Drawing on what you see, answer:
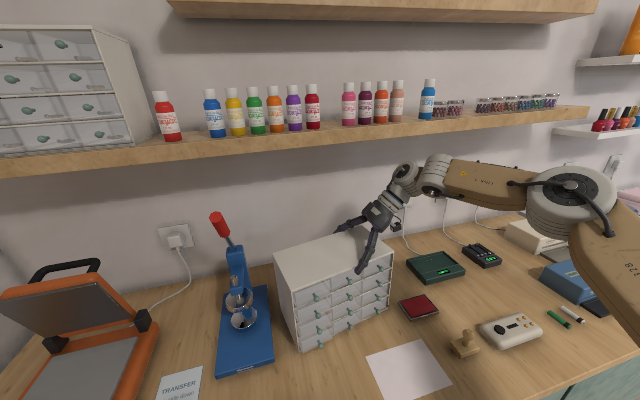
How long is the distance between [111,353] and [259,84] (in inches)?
28.67

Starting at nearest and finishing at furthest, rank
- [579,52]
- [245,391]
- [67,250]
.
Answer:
[245,391] < [67,250] < [579,52]

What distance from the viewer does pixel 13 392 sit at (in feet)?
1.715

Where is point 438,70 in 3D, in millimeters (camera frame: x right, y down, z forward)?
(372, -406, 754)

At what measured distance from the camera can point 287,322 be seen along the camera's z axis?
0.625m

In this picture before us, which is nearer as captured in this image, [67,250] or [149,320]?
[149,320]

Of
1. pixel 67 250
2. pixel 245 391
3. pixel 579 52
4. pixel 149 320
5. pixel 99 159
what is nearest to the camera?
pixel 99 159

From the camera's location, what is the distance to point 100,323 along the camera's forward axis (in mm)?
547

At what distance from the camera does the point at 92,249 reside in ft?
2.278

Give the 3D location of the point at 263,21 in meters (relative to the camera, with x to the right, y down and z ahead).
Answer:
(-0.138, -0.435, 0.586)

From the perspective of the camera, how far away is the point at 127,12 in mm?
516

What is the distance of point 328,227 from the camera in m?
0.884

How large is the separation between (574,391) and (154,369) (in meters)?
0.980

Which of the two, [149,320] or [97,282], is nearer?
[97,282]

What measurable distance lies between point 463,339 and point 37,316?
0.902 m

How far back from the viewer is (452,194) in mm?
483

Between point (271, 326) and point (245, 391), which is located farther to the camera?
point (271, 326)

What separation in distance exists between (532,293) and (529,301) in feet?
0.134

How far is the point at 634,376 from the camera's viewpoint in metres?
0.664

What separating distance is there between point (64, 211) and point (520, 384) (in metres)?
1.154

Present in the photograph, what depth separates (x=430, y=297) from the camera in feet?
2.311

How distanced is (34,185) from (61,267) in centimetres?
25.2

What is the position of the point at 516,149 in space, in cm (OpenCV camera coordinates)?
(79.9, -20.5, 97.6)
